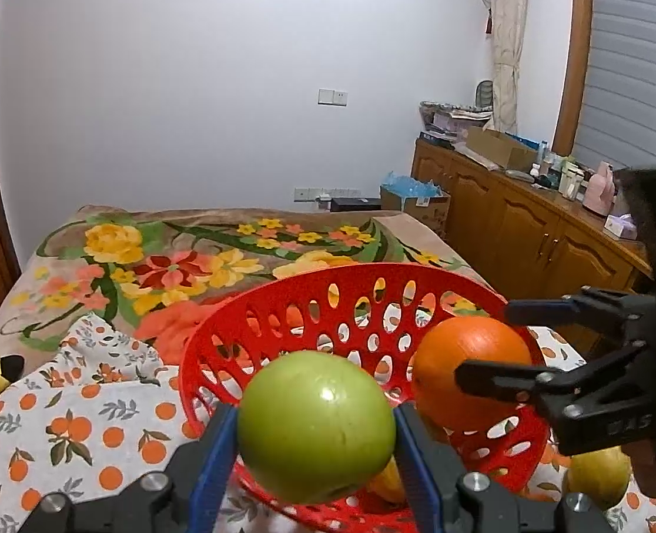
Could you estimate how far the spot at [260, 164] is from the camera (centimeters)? ~200 cm.
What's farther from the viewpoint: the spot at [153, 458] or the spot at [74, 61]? The spot at [74, 61].
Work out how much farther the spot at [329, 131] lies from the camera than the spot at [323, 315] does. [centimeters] ~171 cm.
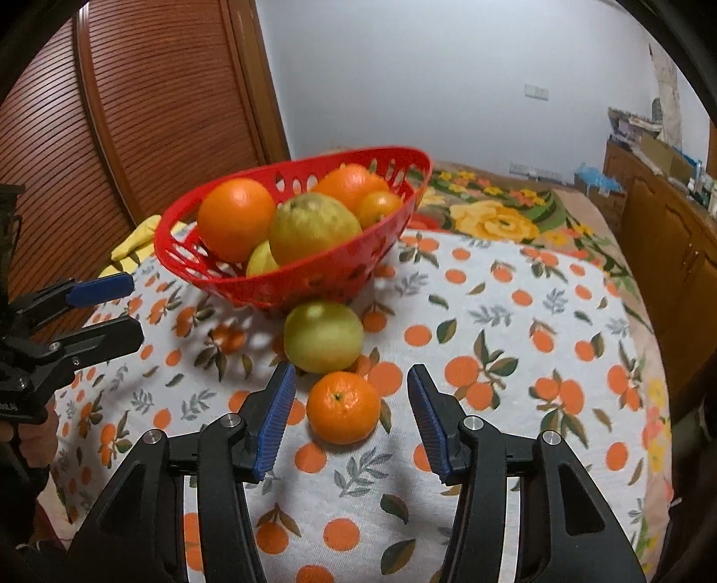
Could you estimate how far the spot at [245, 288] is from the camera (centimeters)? ~15 cm.
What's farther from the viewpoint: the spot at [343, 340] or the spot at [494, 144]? The spot at [494, 144].
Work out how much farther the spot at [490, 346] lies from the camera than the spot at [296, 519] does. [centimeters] ~7 cm.
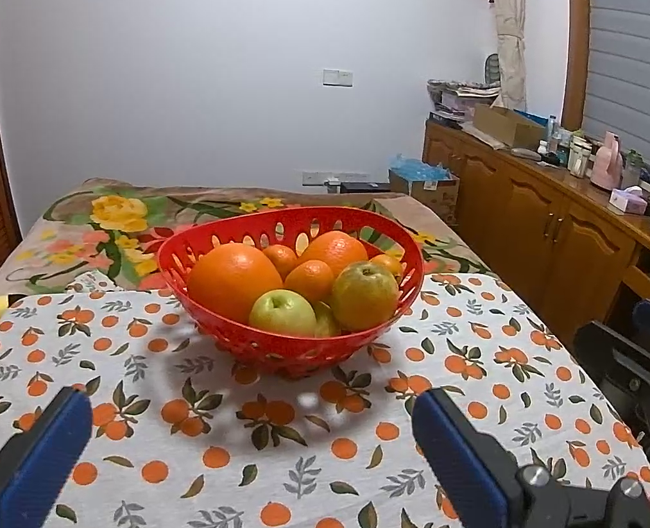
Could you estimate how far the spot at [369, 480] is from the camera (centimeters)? ~26 cm.
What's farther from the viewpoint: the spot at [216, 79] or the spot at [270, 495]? The spot at [216, 79].
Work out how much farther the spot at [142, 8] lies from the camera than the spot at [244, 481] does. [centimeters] ~131 cm.
